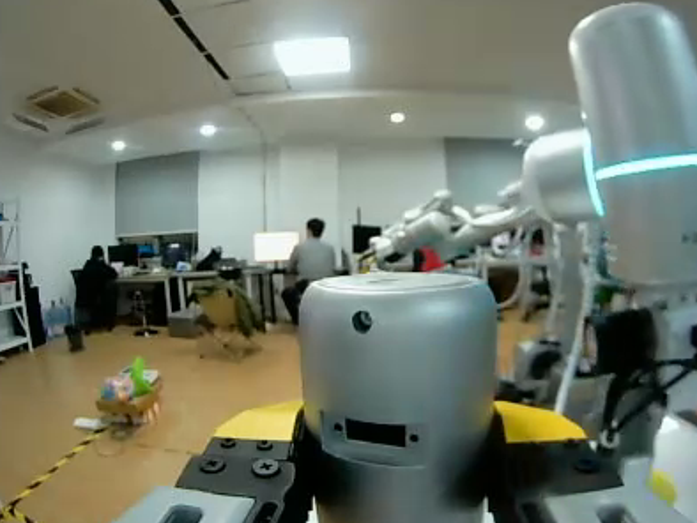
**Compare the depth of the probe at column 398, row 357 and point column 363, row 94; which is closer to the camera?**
The probe at column 398, row 357.

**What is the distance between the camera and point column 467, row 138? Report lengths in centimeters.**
459.9 centimeters.

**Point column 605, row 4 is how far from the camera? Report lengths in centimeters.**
164.5 centimeters.

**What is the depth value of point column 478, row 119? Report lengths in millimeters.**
4240 millimeters.

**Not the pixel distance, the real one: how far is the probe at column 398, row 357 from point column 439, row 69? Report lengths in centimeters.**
359.8 centimeters.

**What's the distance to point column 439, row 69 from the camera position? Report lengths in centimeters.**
308.3 centimeters.

